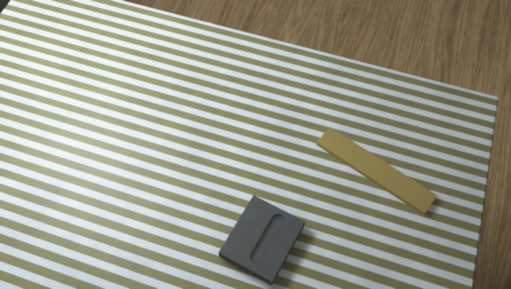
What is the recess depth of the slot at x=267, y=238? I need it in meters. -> 0.003
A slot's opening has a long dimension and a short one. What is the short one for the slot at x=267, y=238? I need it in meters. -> 0.017
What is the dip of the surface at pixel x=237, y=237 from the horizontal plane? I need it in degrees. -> 0
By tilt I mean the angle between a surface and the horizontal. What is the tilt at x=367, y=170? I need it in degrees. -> 1
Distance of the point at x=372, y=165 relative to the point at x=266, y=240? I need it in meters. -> 0.166
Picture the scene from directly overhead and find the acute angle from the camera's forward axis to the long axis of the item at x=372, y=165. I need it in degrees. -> 51
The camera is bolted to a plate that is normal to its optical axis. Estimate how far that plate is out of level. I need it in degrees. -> 29
